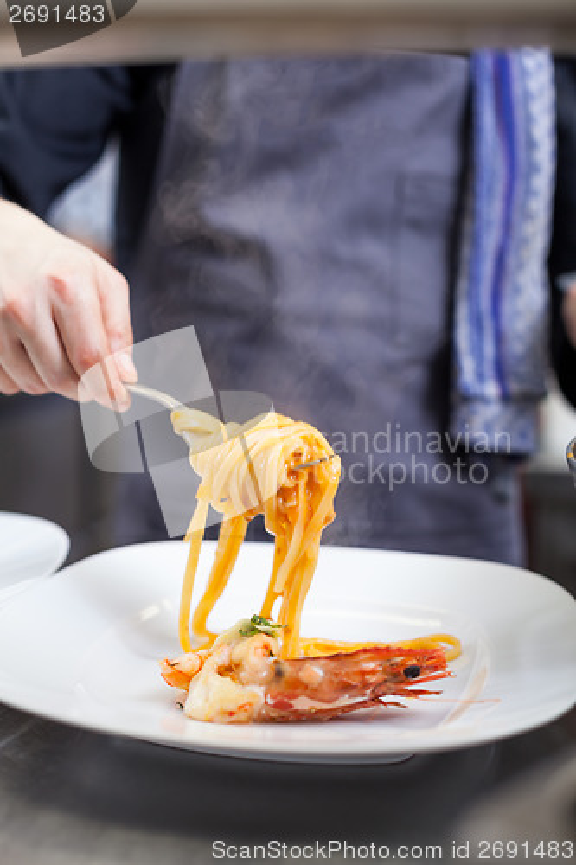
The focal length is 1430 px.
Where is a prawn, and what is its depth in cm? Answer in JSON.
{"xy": [296, 680], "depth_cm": 61.9}
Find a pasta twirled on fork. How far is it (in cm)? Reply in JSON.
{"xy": [253, 492], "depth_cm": 70.0}
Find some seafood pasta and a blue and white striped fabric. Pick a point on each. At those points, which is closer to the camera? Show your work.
Seafood pasta: pixel (265, 644), depth ≈ 64.5 cm
Blue and white striped fabric: pixel (504, 253), depth ≈ 103.7 cm
Comparison: 64.5 < 103.7
Closer: seafood pasta
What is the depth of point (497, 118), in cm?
101.8
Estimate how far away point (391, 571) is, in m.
0.76
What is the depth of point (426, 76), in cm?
102.5
